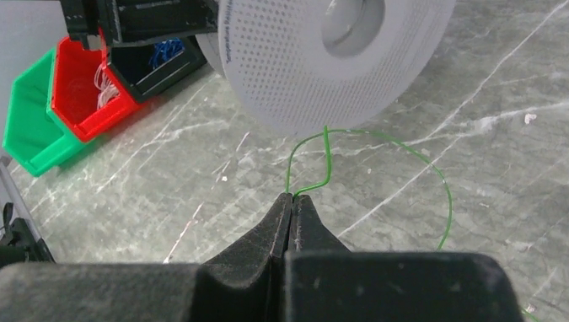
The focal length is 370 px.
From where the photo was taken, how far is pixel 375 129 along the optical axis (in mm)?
356

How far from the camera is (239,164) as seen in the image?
17.07 inches

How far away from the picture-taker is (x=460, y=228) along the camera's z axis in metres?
0.287

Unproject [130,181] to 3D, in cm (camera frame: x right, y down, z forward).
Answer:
(-21.7, 2.9, 53.3)

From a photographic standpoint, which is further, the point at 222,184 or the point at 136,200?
the point at 136,200

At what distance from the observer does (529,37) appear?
0.305m

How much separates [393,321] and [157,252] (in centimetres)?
46.9

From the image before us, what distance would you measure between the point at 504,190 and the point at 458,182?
35 mm

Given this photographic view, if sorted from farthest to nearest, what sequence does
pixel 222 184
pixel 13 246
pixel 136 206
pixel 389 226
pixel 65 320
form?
1. pixel 13 246
2. pixel 136 206
3. pixel 222 184
4. pixel 389 226
5. pixel 65 320

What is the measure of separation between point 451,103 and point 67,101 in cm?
54.4

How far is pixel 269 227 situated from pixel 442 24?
0.866 feet

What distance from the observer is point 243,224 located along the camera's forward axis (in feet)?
1.321

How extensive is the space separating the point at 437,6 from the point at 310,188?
0.199m

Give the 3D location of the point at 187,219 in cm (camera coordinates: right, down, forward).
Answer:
(-11.6, 7.0, 44.9)

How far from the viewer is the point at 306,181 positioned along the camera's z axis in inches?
14.89

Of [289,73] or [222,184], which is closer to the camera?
[289,73]

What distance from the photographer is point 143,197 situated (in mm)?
505

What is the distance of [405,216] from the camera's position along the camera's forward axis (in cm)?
31.3

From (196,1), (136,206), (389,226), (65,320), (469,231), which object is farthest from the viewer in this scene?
(136,206)

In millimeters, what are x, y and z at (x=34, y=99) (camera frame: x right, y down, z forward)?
(-438, -109, 666)

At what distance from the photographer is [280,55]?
23.8cm

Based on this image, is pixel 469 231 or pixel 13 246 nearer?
pixel 469 231

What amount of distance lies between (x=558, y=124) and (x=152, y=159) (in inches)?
18.56
